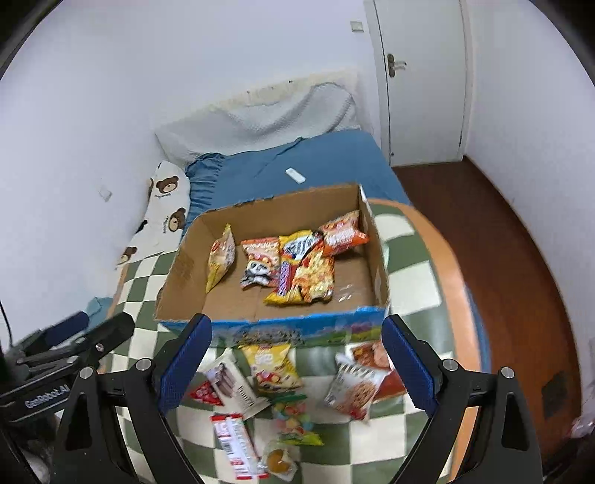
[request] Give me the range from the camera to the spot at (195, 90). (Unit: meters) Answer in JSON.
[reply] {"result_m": 1.229}
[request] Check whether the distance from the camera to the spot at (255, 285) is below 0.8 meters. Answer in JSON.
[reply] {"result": true}
